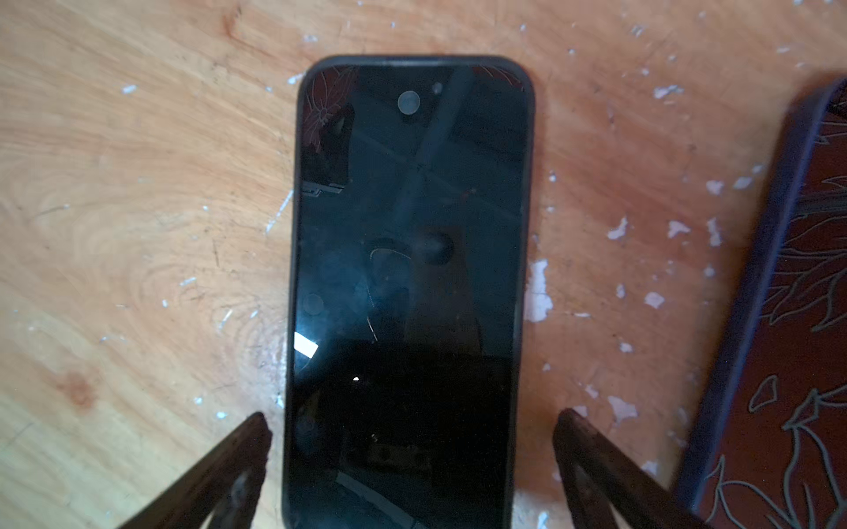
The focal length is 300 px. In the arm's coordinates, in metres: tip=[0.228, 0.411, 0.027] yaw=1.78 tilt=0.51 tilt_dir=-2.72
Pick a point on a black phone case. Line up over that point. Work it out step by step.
Black phone case: at (530, 192)
Going straight down, the gripper lands at: (411, 420)
Error right in the picture ≈ 0.039 m
Error up in the picture ≈ 0.070 m
Picture right, in the arm's axes = (cos(yaw), sin(yaw)) = (cos(1.78), sin(1.78)) = (-0.208, 0.978)
Picture up, in the arm's axes = (-sin(yaw), cos(yaw)) = (-0.978, -0.208)
Move = error right · picture right + error up · picture up = 0.039 · (-0.208, 0.978) + 0.070 · (-0.978, -0.208) = (-0.077, 0.024) m
New position = tip + move = (0.228, 0.411) + (-0.077, 0.024) = (0.151, 0.435) m
Distance to move = √((-0.077)² + 0.024²) = 0.081 m
Already lined up (within 0.02 m)? 0.081 ≥ 0.02, so no
